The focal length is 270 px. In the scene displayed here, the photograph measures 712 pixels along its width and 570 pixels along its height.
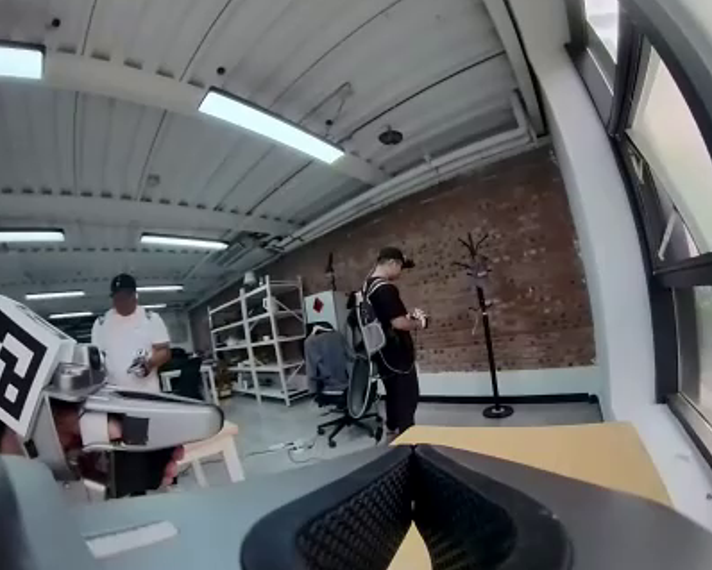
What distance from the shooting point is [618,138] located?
916mm

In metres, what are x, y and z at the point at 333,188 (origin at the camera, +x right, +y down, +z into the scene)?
(-0.325, -1.312, 3.676)

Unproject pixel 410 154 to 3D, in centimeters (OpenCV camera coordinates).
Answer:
(58.9, -153.4, 298.8)

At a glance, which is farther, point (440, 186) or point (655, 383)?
point (440, 186)

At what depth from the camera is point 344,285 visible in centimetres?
393.0

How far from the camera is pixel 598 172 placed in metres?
1.04

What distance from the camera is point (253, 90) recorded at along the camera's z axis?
6.092ft

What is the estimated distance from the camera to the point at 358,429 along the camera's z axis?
8.153 ft

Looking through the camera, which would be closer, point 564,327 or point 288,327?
point 564,327

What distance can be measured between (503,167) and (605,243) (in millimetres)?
1727

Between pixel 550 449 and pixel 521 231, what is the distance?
2395 millimetres

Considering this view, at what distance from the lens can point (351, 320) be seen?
1.85 metres

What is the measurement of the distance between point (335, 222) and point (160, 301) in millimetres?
5076

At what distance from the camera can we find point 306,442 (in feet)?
8.07

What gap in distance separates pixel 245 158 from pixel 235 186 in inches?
24.35

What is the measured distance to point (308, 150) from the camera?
2.21m

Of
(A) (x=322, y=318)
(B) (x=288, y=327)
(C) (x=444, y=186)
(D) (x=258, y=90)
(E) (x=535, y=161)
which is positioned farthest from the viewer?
(B) (x=288, y=327)

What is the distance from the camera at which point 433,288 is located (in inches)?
116.17

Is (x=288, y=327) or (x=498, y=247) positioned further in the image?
(x=288, y=327)

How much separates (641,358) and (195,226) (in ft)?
16.63

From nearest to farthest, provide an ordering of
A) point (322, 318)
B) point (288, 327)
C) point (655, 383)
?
1. point (655, 383)
2. point (322, 318)
3. point (288, 327)

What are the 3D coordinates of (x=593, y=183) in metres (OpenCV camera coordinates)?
(1.217, -0.586, 1.065)

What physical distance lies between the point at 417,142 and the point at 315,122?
110.9 cm
